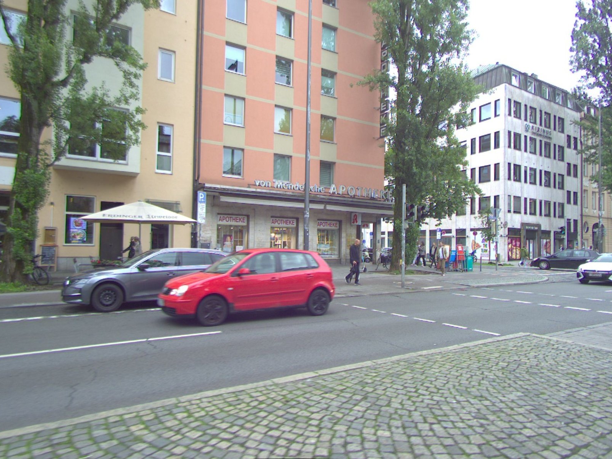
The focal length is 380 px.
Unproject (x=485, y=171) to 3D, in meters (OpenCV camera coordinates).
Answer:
(21.35, -6.60, 45.70)

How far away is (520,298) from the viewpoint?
1125cm

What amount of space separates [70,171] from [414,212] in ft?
51.2

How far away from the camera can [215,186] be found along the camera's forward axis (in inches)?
754

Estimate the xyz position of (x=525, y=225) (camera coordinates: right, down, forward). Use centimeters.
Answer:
(2411, -47, 4215)

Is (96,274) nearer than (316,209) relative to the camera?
Yes

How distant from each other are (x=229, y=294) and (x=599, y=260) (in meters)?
18.6

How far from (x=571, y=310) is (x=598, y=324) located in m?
2.15

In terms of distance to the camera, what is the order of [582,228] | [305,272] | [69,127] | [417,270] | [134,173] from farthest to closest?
[582,228], [417,270], [134,173], [69,127], [305,272]

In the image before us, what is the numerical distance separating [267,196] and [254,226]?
2.08m

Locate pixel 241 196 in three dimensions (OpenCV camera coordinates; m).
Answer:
(-3.51, -1.72, 20.24)

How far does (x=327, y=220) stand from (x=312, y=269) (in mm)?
16801

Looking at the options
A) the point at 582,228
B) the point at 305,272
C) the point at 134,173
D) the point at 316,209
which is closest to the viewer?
the point at 305,272

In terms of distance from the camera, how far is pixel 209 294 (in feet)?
23.8

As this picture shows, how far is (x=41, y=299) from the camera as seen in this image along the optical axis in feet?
31.0

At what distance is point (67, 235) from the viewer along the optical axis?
56.8 feet

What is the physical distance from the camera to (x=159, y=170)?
19.4m

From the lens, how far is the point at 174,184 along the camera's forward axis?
19.8 m

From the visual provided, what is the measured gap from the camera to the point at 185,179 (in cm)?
2007

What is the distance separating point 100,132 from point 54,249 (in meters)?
6.44

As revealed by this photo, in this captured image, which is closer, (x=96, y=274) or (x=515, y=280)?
(x=96, y=274)

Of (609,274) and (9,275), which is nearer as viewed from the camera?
(9,275)

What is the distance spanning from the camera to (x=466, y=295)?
1158 cm
